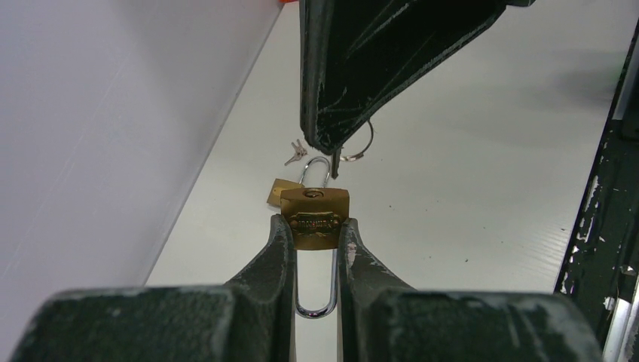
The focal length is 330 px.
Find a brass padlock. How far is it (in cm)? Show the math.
Pixel: (313, 207)
Edge pixels: (285, 219), (346, 219)
Span in pixels = 346 - 285 = 61 px
Real span ≈ 2.6 cm
Depth = focal length · real span / span in pixels = 330 · 2.6 / 61 = 14.1 cm
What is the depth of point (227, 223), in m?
0.669
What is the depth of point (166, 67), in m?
0.682
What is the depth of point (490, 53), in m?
0.515
